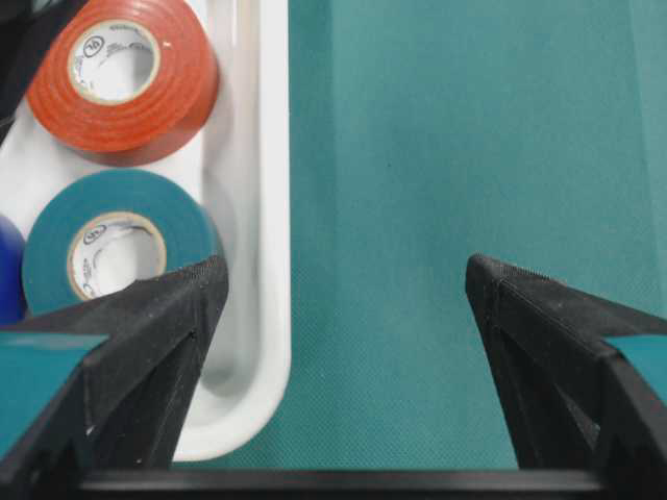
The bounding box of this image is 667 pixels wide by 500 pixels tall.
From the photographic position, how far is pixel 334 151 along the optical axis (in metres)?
0.264

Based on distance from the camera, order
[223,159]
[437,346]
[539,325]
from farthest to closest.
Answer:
[223,159] > [437,346] > [539,325]

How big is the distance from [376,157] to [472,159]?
37 millimetres

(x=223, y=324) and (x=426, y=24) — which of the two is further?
(x=426, y=24)

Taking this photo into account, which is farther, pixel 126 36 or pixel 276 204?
pixel 126 36

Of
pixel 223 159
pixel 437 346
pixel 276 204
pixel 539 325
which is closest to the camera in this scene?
pixel 539 325

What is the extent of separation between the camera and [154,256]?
0.850 feet

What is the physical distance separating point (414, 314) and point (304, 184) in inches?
2.60

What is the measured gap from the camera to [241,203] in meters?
0.261

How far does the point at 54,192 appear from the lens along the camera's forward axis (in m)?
0.267

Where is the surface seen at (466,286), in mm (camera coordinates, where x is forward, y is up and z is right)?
(165, -10, 36)

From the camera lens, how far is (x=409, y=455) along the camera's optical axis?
237mm

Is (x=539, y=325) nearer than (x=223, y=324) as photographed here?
Yes

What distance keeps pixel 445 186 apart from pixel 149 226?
0.113m

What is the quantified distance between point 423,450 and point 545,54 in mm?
162

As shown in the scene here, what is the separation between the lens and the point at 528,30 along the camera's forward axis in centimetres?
26.9

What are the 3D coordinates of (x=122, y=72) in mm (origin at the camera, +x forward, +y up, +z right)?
(276, 72, -83)

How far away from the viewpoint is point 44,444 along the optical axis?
0.286 feet

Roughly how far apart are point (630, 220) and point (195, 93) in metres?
0.171

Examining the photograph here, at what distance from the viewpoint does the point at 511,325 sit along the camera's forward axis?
0.133 meters

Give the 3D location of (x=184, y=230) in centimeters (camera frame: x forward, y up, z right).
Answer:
(24.1, 0.5, -5.0)

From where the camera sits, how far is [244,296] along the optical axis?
253 mm

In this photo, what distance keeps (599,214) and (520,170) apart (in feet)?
0.110
